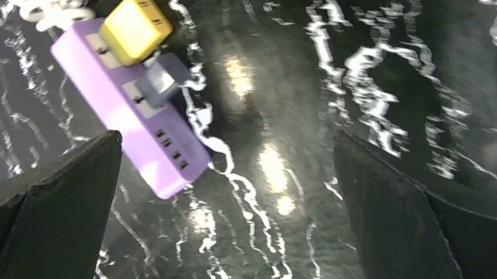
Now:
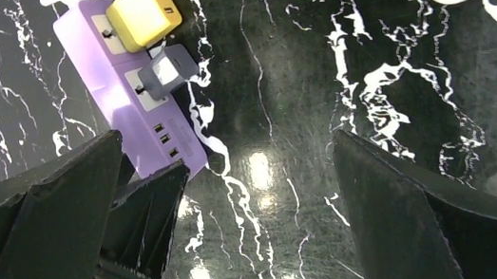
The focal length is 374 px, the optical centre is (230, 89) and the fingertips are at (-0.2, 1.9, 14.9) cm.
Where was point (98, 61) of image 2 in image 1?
[96, 77]
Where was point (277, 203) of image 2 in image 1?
[281, 194]
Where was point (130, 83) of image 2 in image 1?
[128, 95]
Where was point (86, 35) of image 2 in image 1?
[82, 54]
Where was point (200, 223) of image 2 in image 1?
[210, 223]
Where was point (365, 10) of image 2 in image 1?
out of view
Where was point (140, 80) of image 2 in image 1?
[138, 91]
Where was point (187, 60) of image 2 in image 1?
[179, 66]
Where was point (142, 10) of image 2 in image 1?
[131, 25]
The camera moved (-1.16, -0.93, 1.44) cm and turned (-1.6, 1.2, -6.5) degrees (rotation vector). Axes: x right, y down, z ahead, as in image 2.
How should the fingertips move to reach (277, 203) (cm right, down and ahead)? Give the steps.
Same point in image 1: (281, 194)
Lens distortion: small
With the camera's turn undone = (281, 194) rotated by (1.6, -1.2, 6.5) degrees = (261, 187)
Disparity in x = 261 - 277 = -16 px
Pixels from centre = 261 - 230 = 31 px
Depth = (focal length · move right - pixels from centre · move ahead) / disparity = (374 · (-1.16) - 31 · 1.44) / (-16) = (-433.84 - 44.64) / (-16) = -478.48 / (-16) = 29.9 cm
Right of the camera = (x - centre x) · depth / focal length = (277 - 230) · 29.9 / 374 = 3.8 cm
Down from the camera = (y - centre y) · depth / focal length = (203 - 89) · 29.9 / 374 = 9.1 cm
Offset = (right, down, depth) - fingertips = (3.8, 9.1, 29.9) - (-0.2, 1.9, 14.9) = (4.0, 7.2, 15.0) cm
Would the fingertips close on that exact spot? no
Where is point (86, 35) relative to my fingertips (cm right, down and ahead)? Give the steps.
Same point in image 1: (82, 54)
Lens distortion: small
With the camera's turn undone = (82, 54) rotated by (1.6, -1.2, 6.5) degrees = (78, 26)
Disparity in y = 26 - 35 = -9 px, too small to triangulate
Depth ≈ 27.2 cm
Right of the camera = (x - centre x) · depth / focal length = (86 - 230) · 27.2 / 374 = -10.5 cm
Down from the camera = (y - centre y) · depth / focal length = (35 - 89) · 27.2 / 374 = -3.9 cm
Offset = (right, down, depth) - fingertips = (-10.5, -3.9, 27.2) - (-0.2, 1.9, 14.9) = (-10.3, -5.8, 12.3) cm
Would the fingertips close on that exact spot? no
